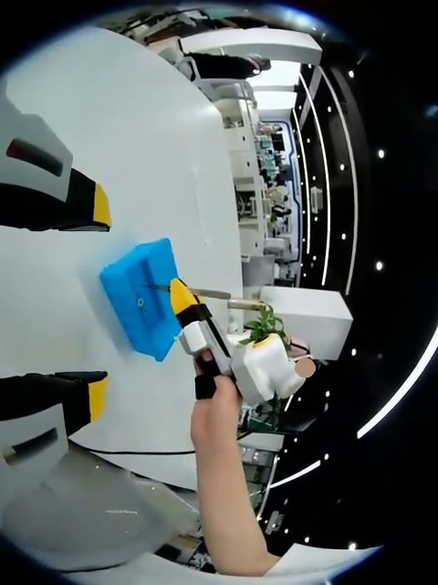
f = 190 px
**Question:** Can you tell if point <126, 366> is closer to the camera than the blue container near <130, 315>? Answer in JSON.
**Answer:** {"value": false}

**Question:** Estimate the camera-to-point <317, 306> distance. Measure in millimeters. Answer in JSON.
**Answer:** {"value_mm": 2846}

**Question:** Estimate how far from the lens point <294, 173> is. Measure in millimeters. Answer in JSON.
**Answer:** {"value_mm": 3950}

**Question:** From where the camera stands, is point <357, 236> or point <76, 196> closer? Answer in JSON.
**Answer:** {"value": "point <76, 196>"}

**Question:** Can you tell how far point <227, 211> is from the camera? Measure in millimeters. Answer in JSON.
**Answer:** {"value_mm": 824}

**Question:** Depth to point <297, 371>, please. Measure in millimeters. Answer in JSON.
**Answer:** {"value_mm": 180}

